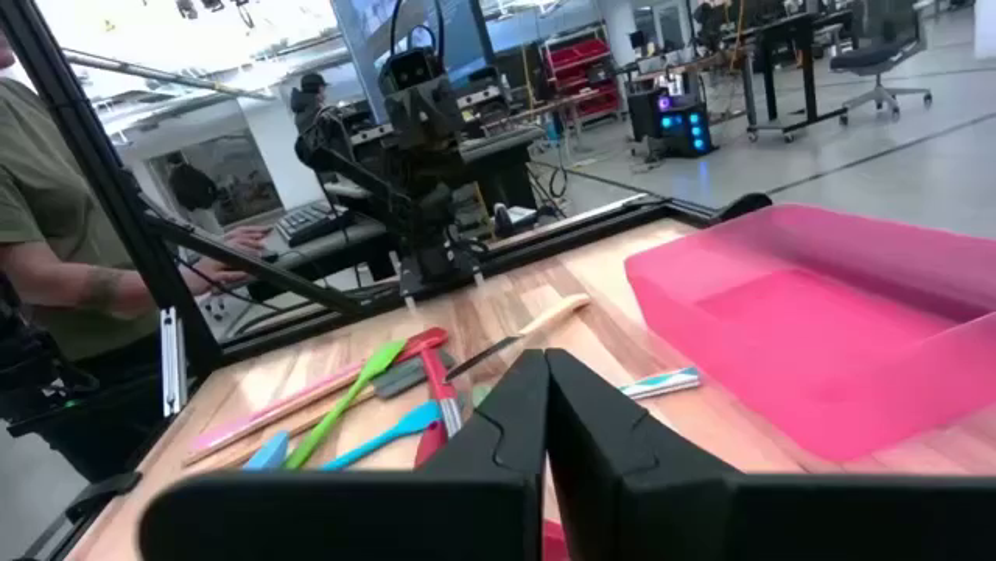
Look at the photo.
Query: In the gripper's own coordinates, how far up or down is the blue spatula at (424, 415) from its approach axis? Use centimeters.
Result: The gripper's vertical error to the blue spatula at (424, 415), expressed in its own frame, is 21.3 centimeters down.
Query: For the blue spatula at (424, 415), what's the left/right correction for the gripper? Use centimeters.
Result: Roughly 7.7 centimeters left for the blue spatula at (424, 415).
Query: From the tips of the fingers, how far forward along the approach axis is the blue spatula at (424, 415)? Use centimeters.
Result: 28.3 centimeters.
